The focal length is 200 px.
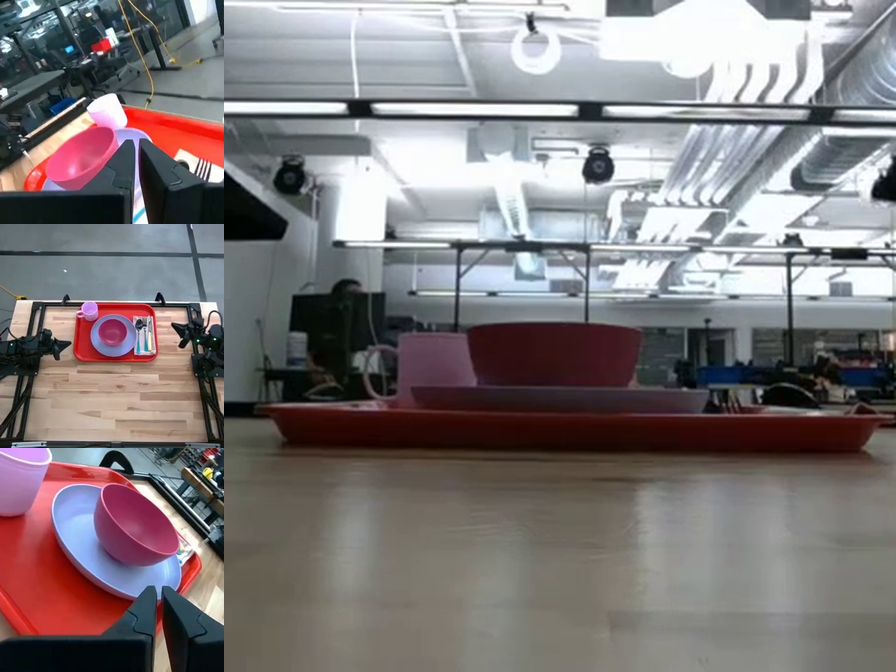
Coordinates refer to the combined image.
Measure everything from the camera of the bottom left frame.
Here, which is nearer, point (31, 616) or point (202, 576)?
point (31, 616)

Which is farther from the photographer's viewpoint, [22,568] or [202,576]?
[202,576]

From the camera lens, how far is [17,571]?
0.243 m

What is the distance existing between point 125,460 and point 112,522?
0.442m

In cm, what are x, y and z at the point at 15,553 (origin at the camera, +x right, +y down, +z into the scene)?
(-11.1, -0.7, 25.6)

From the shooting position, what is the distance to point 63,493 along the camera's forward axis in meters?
0.329

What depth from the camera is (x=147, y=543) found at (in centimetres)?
35.8

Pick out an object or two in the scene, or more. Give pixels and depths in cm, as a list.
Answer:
- tray (4, 566): 23.9 cm

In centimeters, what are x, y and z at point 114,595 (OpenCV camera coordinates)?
(0.5, 5.1, 28.9)

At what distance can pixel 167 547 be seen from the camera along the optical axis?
0.324 metres

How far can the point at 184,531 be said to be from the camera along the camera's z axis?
2.047 feet

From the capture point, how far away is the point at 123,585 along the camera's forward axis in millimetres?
302

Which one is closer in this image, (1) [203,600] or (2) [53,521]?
(2) [53,521]

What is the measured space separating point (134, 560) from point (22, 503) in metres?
0.163

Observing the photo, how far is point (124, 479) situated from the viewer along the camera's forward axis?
21.84 inches

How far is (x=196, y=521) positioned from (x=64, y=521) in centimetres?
57.1

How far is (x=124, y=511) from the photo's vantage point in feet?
1.189

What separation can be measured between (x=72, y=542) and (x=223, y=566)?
1.725 feet
